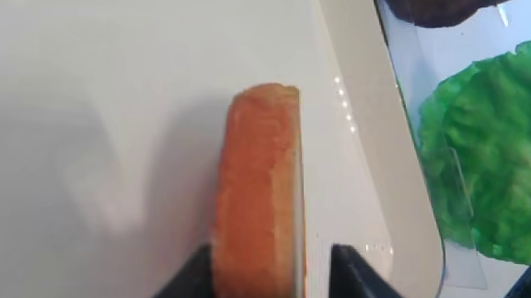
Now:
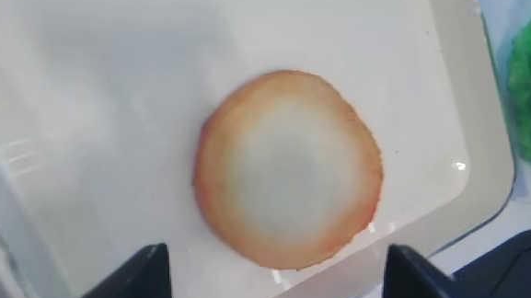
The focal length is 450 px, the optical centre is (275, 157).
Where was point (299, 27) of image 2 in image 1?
[195, 78]
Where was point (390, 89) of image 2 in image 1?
[306, 159]
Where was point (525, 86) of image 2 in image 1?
[438, 156]
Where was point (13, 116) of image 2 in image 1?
out of view
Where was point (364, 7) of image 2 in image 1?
[272, 62]
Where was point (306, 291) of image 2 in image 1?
out of view
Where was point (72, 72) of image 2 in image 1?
out of view
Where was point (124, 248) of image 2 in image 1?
out of view
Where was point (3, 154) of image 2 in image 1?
out of view
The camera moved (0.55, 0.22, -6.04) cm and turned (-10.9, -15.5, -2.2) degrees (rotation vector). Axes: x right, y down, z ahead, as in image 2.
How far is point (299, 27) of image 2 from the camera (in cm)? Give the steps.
Same point in image 1: (195, 78)
Lens distortion: small
With the camera's turn undone = (195, 78) rotated by (10.9, 15.5, 2.2) degrees = (322, -14)
Parallax in y = -14 - 27 = -41 px
Pixels from centre = -14 - 157 = -171 px
Depth = (focal length · move down - pixels from centre · move ahead) / parallax = (450 · 0.22 - (-171) · (-6.04)) / (-41) = (99 - 1032.84) / (-41) = -933.84 / (-41) = 22.8 cm
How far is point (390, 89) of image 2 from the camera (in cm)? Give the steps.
Same point in image 1: (306, 159)
Lens distortion: small
With the camera's turn undone = (306, 159) rotated by (10.9, 15.5, 2.2) degrees = (438, 73)
Parallax in x = 438 - 390 = 48 px
Pixels from centre = 438 - 275 = 163 px
Depth = (focal length · move right - pixels from centre · move ahead) / parallax = (450 · 0.55 - 163 · (-6.04)) / 48 = (247.5 - (-984.52)) / 48 = 1232.02 / 48 = 25.7 cm
